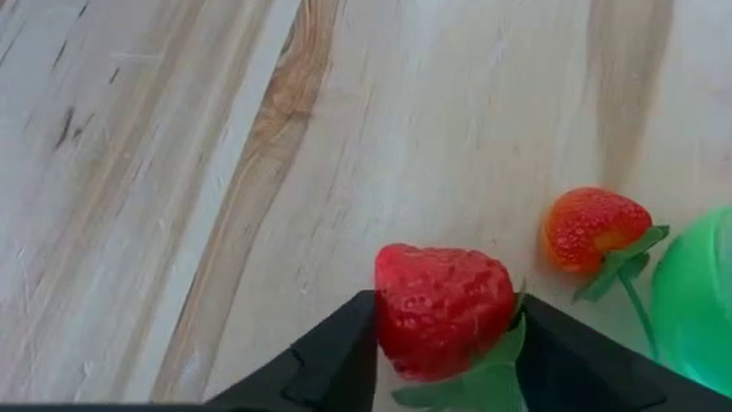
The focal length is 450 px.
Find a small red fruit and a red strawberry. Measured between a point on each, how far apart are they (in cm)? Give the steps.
Small red fruit: at (595, 221), depth ≈ 11.6 cm
Red strawberry: at (444, 290), depth ≈ 9.9 cm
Offset in the image plane ≈ 4.4 cm
Depth offset = 11.6 - 9.9 = 1.7 cm
Distance = sqrt(offset in the image plane^2 + depth offset^2) = sqrt(4.4^2 + 1.7^2) = 4.7 cm
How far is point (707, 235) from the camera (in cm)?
10.4
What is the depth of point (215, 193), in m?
0.128
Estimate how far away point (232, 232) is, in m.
0.125
